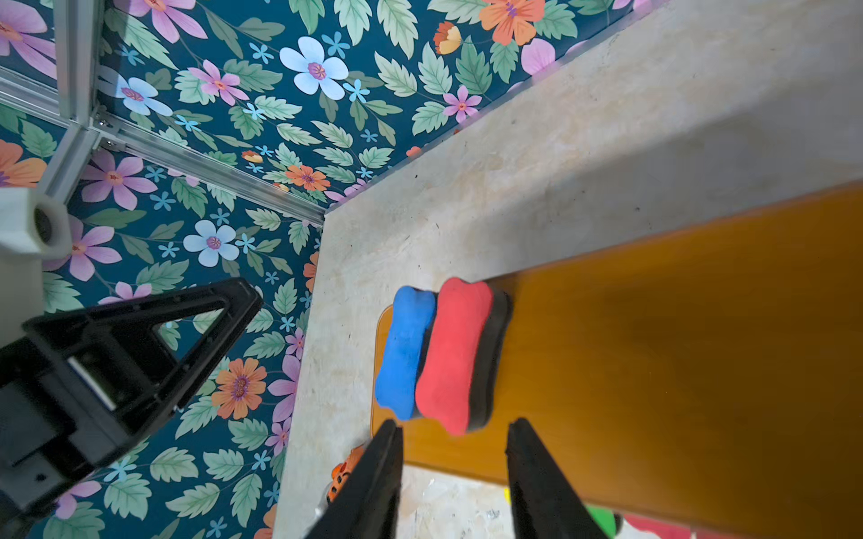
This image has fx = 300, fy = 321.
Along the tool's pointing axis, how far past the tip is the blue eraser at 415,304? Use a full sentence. For the fingertips to be even with the blue eraser at 415,304, the arm must advance 91 millimetres.
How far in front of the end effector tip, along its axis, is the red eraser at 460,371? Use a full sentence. To be level with the red eraser at 460,371, the gripper must still advance 49 millimetres.
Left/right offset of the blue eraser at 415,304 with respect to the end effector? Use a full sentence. With respect to the gripper tips, the lateral displacement of the blue eraser at 415,304 is 19 millimetres to the left.
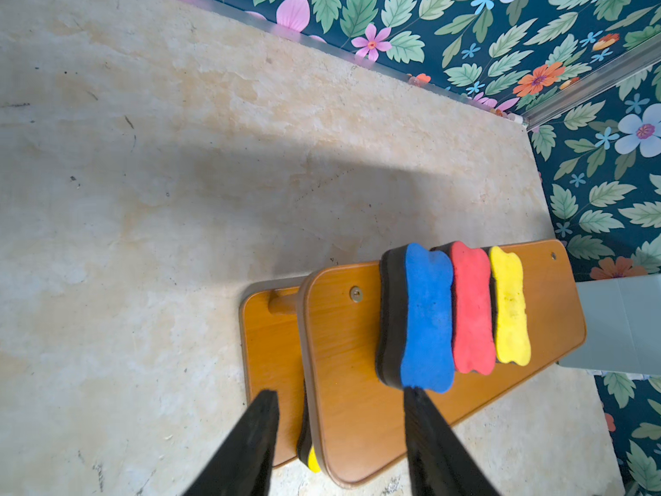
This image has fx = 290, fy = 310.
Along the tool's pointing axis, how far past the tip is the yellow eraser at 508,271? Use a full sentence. For the fingertips to be even with the yellow eraser at 508,271, the arm must advance 106 millimetres.
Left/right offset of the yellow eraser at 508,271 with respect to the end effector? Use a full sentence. With respect to the gripper tips, the lateral displacement of the yellow eraser at 508,271 is 112 millimetres to the right.
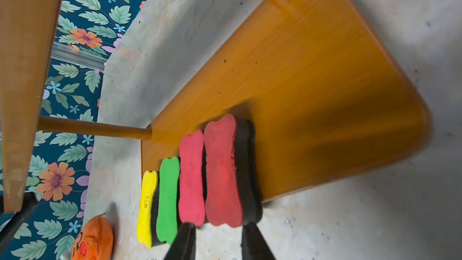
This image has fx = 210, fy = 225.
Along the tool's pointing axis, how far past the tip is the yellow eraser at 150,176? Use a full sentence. For the fingertips to be even with the yellow eraser at 150,176, the arm must advance 119 millimetres.
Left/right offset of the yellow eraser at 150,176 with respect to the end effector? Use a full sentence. With respect to the gripper tips, the lateral displacement of the yellow eraser at 150,176 is 72 millimetres to the left.
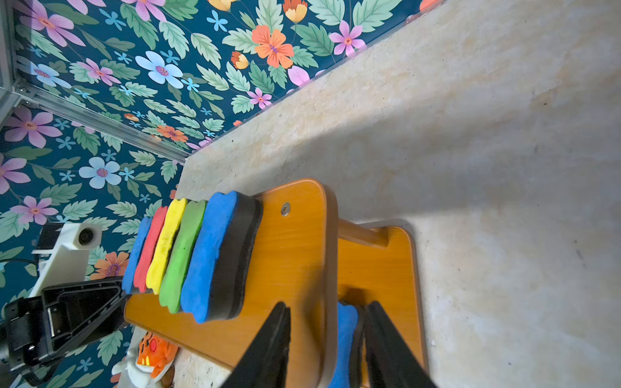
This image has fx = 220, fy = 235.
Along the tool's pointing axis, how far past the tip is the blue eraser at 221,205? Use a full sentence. For the fingertips to be even with the blue eraser at 221,205, the arm must advance 66 millimetres.
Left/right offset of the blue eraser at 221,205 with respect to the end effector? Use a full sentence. With respect to the gripper tips, the lateral displacement of the blue eraser at 221,205 is 69 millimetres to the left.
